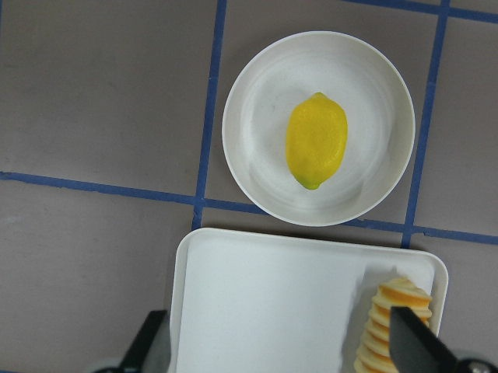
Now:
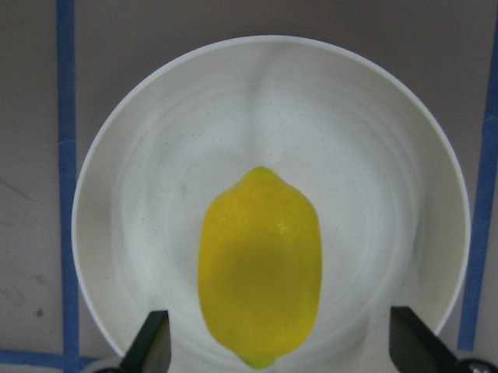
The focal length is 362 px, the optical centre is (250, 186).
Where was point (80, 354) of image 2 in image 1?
[204, 197]
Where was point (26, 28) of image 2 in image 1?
[199, 17]
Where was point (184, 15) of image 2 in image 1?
[282, 18]
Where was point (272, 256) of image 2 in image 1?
[327, 125]
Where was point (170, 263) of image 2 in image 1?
[262, 146]
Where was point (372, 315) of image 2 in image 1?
[364, 181]
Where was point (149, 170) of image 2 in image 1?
[257, 95]
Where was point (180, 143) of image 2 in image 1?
[275, 82]
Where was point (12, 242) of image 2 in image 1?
[175, 131]
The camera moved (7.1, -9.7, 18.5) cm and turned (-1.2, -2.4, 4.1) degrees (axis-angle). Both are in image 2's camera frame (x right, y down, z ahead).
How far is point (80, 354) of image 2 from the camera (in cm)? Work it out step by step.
Same point in image 1: (204, 197)
Lens distortion: small
Corrected for the turn = (204, 197) rotated by (1.2, 2.4, -4.1) degrees = (220, 192)
Disparity in y = 192 - 354 = -162 px
Pixels from centre = 192 - 186 = 6 px
Depth = (focal length * move down - pixels from centre * move ahead) / disparity = (362 * (-9.7) - 6 * 18.5) / (-162) = (-3511.4 - 111) / (-162) = -3622.4 / (-162) = 22.4 cm
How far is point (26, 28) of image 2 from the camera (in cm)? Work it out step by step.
Same point in image 1: (199, 17)
Lens distortion: small
Corrected for the turn = (199, 17) rotated by (1.2, 2.4, -4.1) degrees = (202, 12)
Disparity in x = 202 - 26 = 176 px
Pixels from centre = 202 - 250 = -48 px
Depth = (focal length * move right - pixels from centre * move ahead) / disparity = (362 * 7.1 - (-48) * 18.5) / 176 = (2570.2 - (-888)) / 176 = 3458.2 / 176 = 19.6 cm
